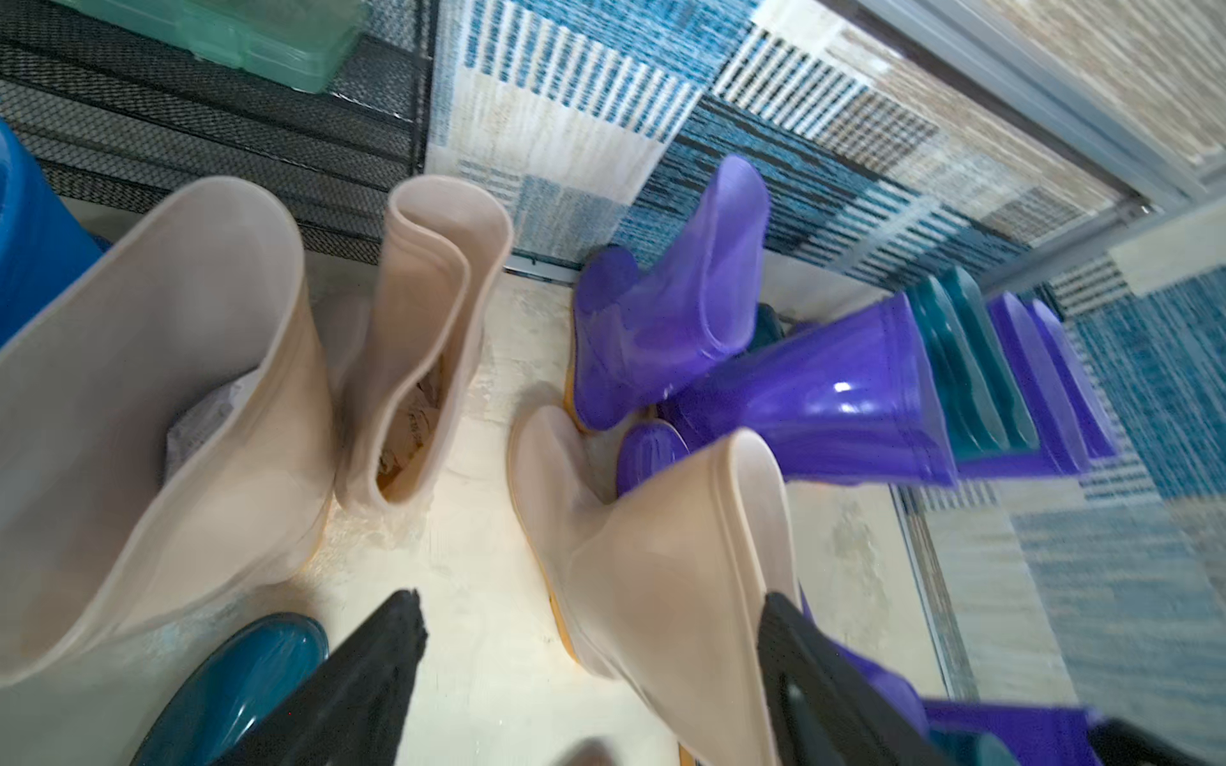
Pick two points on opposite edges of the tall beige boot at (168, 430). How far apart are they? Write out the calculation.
Physical span ≈ 14.3 cm
Edge pixels: (168, 198), (168, 620)
Apparent span = 620 − 198 = 422 px
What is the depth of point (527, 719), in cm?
37.4
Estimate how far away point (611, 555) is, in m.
0.293
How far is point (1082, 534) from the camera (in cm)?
54.5
